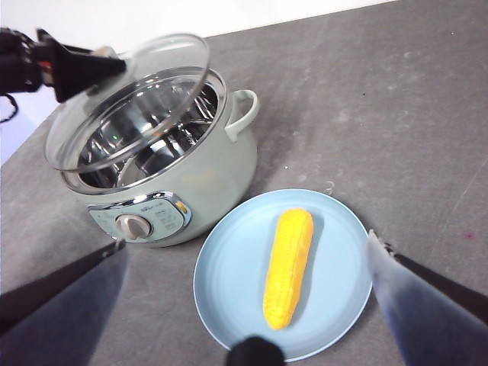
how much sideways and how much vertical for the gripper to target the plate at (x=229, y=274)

Left 0.024 meters, down 0.177 meters.

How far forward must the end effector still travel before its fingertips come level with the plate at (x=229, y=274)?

0.225 meters.

